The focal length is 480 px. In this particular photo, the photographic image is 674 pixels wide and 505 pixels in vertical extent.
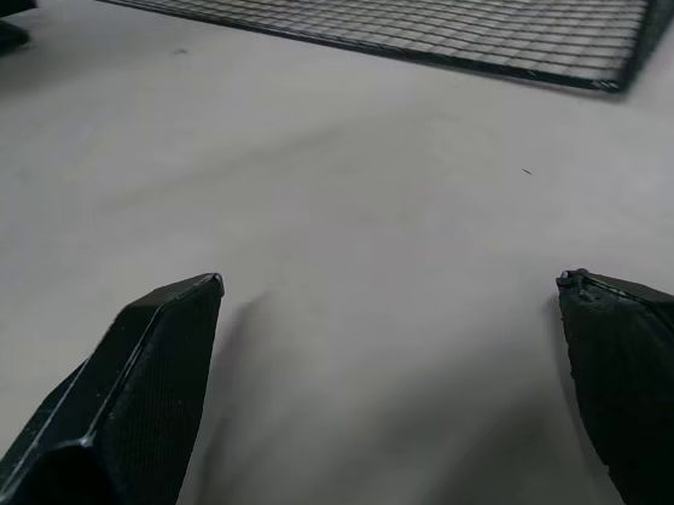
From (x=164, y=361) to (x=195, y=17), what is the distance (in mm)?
290

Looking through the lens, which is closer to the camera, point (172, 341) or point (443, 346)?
point (172, 341)

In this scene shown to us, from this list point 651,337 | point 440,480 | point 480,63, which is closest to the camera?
point 651,337

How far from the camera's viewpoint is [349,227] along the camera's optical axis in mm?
140

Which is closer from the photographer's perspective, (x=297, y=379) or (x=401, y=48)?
(x=297, y=379)

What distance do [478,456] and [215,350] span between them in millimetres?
64

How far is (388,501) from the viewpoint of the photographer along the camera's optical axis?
0.088m

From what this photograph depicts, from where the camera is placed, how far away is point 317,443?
0.096 m

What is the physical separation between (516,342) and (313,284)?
5.2 centimetres

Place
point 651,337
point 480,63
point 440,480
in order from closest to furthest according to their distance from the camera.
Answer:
point 651,337 → point 440,480 → point 480,63

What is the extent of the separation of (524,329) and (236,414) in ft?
0.223

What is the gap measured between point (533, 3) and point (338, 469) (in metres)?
0.266

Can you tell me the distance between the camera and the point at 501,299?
0.115 metres

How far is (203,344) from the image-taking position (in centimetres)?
9.1

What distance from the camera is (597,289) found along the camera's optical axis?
8.5 centimetres

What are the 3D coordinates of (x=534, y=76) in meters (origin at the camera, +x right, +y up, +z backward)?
(0.082, 0.073, -0.193)

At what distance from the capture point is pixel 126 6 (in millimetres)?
336

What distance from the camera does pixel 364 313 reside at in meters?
0.118

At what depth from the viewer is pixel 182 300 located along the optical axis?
83 mm

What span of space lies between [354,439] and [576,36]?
217 mm

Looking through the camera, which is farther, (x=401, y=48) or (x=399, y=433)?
(x=401, y=48)

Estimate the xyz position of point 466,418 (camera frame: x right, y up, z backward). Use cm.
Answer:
(2.7, -3.4, -9.6)

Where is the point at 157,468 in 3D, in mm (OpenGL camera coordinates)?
(-26, -31, -69)
